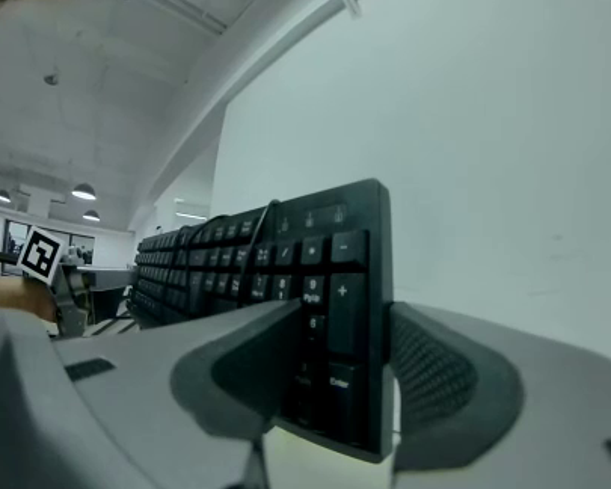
Prompt: Tell me the distance from the viewpoint to pixel 337,0.
Response: 59.9 centimetres

Prompt: From the camera, how far is pixel 294,26?
Response: 75.4 centimetres

Prompt: How much distance separates the camera from pixel 225,101?
Response: 131.6 centimetres

